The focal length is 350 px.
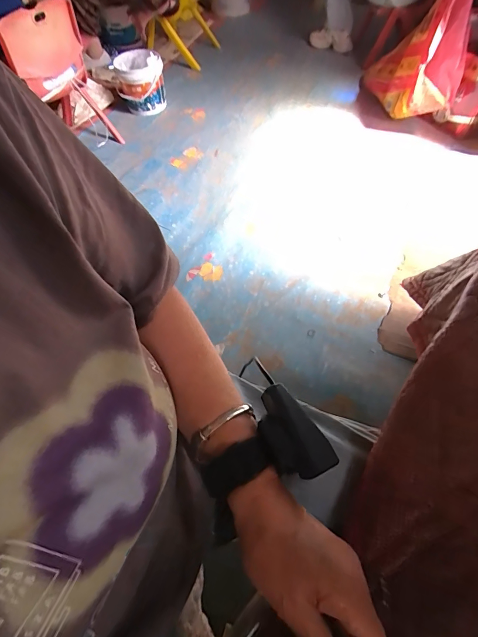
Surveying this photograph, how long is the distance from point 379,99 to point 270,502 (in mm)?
1708

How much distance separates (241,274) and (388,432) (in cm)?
78.8

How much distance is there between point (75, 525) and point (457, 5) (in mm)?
1665

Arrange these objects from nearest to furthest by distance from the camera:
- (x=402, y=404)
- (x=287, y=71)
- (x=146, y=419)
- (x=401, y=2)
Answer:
(x=146, y=419)
(x=402, y=404)
(x=401, y=2)
(x=287, y=71)

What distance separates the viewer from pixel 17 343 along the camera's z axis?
0.562 feet

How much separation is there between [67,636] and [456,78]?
171.7 cm

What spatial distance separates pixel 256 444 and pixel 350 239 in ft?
6.020

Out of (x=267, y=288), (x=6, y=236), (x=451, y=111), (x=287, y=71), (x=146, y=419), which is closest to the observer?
(x=6, y=236)

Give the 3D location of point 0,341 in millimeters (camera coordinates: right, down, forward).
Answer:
(-112, 11, 163)

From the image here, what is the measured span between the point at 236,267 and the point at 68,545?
0.947 meters

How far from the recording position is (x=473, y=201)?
1.457 m

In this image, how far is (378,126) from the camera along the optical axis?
1.387 metres

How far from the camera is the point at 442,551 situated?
0.286m

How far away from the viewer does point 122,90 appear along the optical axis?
1494mm

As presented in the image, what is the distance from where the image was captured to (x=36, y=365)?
0.179 m

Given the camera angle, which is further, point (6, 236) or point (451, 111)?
point (451, 111)

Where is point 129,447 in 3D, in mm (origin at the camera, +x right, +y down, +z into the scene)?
(-62, 72, 201)

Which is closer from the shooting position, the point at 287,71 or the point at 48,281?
the point at 48,281

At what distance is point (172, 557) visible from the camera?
0.273 meters

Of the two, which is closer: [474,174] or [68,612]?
[68,612]

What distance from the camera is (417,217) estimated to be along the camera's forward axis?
1649 millimetres

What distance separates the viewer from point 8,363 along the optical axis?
0.165m

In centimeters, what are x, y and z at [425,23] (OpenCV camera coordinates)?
(64.5, -102.4, 118.1)
